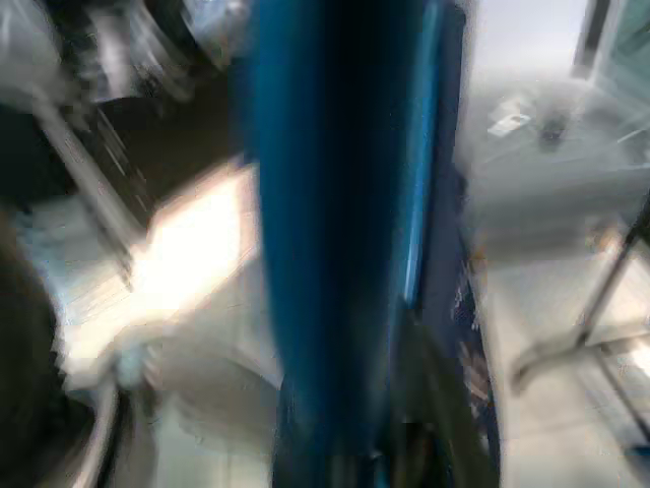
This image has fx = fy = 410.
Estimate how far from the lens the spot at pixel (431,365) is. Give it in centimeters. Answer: 7.3
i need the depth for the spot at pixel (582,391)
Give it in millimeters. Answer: 894
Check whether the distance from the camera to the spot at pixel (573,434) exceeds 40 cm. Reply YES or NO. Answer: YES.
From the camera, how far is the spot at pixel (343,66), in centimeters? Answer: 4.7
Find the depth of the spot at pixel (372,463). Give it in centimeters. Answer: 7.0
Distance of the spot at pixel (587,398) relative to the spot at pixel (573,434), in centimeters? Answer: 9.2
